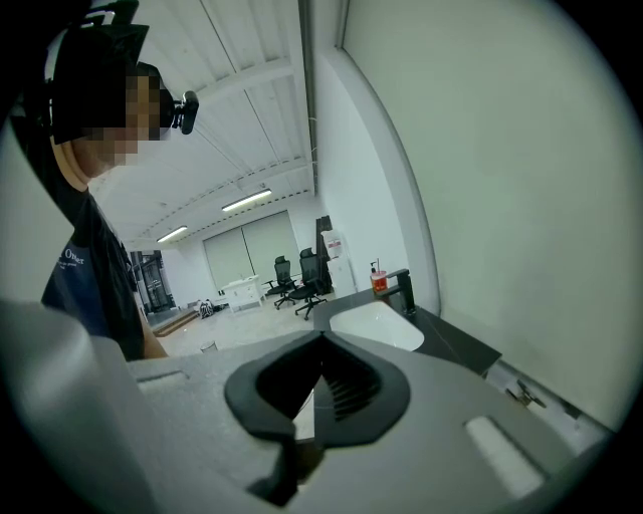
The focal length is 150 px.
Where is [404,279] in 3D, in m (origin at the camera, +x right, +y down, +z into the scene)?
(0.325, 0.094, 0.557)

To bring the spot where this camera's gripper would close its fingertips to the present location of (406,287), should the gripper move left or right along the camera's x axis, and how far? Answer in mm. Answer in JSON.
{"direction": "right", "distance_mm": 343}

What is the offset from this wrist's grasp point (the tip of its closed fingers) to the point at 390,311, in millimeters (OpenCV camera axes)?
(322, 207, 542)

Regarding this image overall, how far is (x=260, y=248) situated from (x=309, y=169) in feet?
8.46

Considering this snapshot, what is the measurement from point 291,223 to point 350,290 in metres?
2.66

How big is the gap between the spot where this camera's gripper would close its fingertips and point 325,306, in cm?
83.6

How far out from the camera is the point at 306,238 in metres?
4.16

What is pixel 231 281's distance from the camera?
4.23m

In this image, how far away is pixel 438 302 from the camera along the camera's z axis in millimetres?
665

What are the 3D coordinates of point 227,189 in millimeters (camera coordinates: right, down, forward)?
(-1918, -1351, 2628)

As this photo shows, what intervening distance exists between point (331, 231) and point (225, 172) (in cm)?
214.3

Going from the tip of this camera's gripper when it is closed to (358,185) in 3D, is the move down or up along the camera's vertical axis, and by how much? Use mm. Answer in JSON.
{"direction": "up", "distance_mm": 565}

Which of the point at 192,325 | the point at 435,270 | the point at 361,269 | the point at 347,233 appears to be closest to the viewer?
the point at 435,270

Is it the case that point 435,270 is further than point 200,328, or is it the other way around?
point 200,328

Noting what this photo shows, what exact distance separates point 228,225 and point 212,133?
10.412ft

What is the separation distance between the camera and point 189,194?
7.517 feet

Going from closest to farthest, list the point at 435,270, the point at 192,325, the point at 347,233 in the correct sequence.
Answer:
the point at 435,270, the point at 347,233, the point at 192,325

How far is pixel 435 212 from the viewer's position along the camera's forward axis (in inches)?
22.01

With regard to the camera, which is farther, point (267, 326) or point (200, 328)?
point (200, 328)

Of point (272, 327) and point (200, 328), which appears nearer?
point (272, 327)

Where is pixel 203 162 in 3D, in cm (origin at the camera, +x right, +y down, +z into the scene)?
(-179.1, -141.5, 171.4)

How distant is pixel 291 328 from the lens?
2296 mm

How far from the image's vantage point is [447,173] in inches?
16.80

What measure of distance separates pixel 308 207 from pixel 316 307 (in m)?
3.61

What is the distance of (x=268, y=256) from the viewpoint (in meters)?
4.23

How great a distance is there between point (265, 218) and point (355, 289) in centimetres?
324.6

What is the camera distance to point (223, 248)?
162.82 inches
